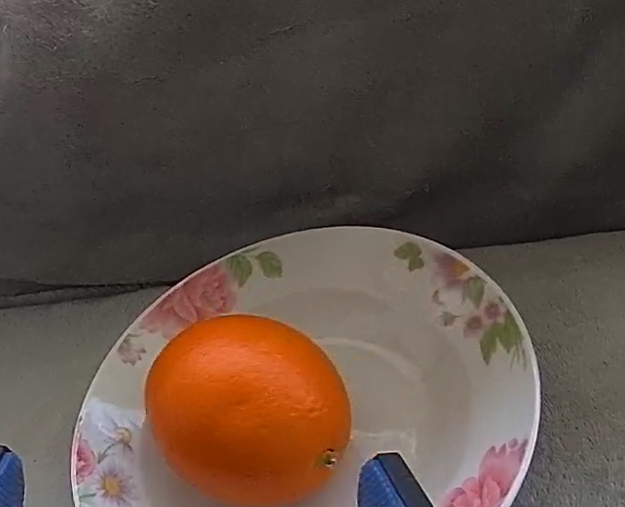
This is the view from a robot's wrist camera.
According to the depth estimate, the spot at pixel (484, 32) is 213 mm from the camera.
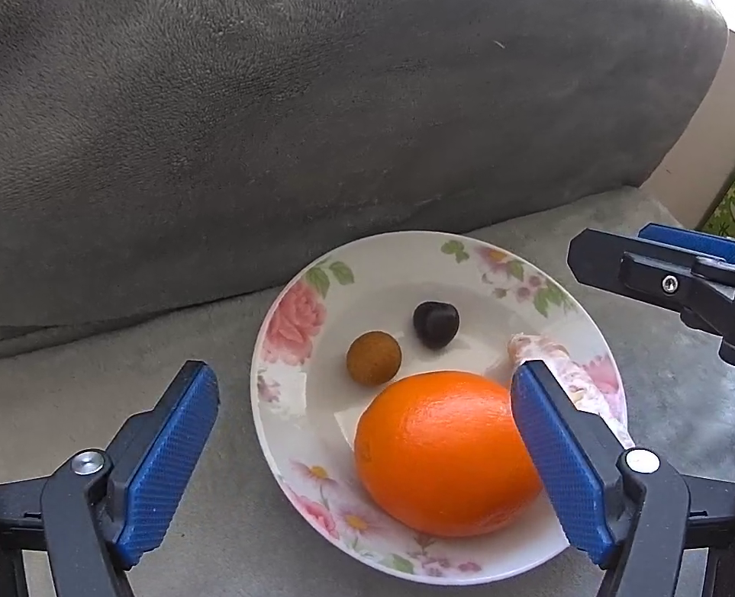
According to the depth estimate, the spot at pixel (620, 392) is 208 mm from the camera.
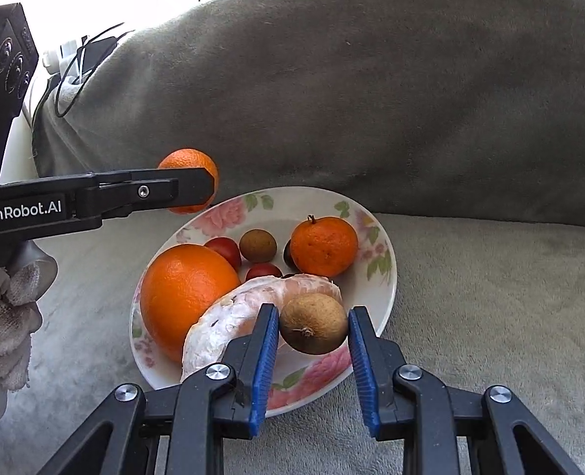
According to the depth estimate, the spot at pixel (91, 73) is 220 mm from the camera.
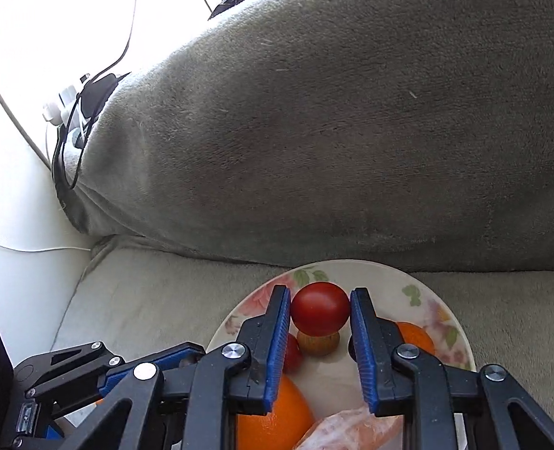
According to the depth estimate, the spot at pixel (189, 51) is 126 mm from the camera.
